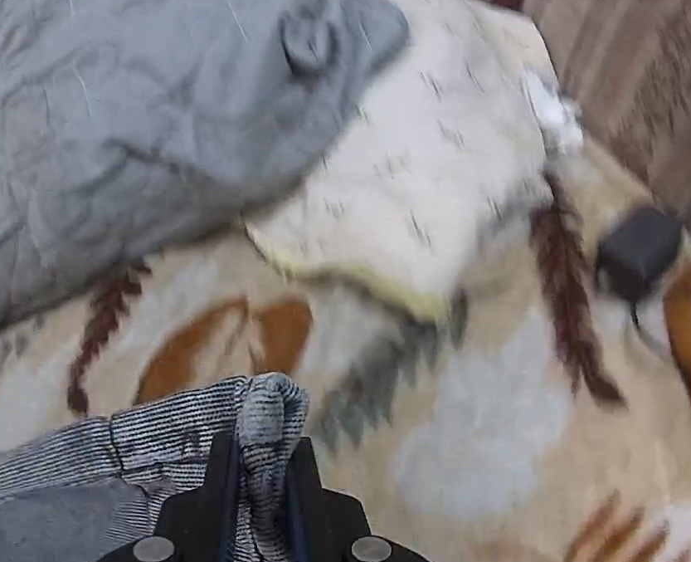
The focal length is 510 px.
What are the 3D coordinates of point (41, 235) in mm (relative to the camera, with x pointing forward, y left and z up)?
(345, 234, 39)

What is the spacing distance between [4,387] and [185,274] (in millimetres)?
188

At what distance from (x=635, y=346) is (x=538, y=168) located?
156 millimetres

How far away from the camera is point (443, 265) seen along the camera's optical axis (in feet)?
1.02

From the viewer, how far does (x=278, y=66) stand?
12.94 inches

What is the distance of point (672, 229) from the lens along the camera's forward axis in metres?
0.30

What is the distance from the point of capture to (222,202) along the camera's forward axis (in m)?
0.39

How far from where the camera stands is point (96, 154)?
1.102 ft

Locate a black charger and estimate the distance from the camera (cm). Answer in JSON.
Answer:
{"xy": [640, 242], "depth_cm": 29.7}

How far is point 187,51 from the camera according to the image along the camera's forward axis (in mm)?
331

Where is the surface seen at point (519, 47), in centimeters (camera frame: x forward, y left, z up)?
(43.6, -17.5, 22.3)

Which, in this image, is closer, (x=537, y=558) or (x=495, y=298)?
(x=537, y=558)

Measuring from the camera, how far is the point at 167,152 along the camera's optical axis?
340mm

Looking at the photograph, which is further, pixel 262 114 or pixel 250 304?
pixel 250 304

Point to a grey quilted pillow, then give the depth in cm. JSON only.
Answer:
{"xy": [97, 114], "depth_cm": 33.7}

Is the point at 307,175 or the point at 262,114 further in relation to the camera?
the point at 307,175

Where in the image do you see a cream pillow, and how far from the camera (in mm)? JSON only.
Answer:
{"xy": [420, 180], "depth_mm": 329}

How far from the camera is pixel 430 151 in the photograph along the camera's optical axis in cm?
33.3

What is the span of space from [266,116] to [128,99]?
4.16 inches

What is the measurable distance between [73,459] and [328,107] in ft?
0.96
